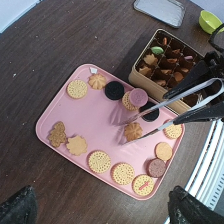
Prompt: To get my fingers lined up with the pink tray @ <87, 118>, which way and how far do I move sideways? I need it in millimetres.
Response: Looks like 34 mm left.

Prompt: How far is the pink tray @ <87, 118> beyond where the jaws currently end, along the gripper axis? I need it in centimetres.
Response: Approximately 26.2 cm.

